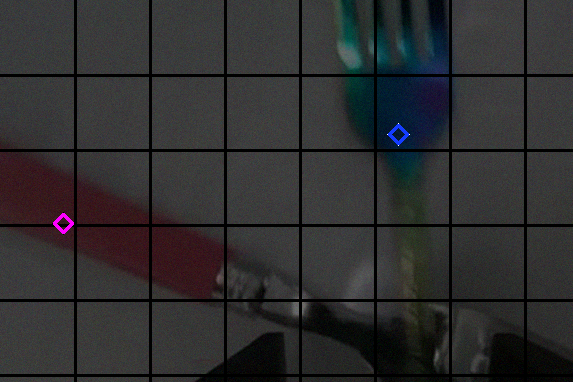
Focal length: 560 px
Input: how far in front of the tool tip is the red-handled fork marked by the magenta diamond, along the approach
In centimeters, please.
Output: ~2.8 cm
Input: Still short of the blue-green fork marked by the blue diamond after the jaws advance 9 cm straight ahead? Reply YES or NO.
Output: NO
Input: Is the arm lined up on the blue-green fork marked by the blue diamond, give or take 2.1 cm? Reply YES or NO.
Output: NO
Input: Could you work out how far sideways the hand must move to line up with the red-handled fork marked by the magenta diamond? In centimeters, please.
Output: 7.3 cm left
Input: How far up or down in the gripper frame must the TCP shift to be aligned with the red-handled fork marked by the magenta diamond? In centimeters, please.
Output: 1.9 cm up
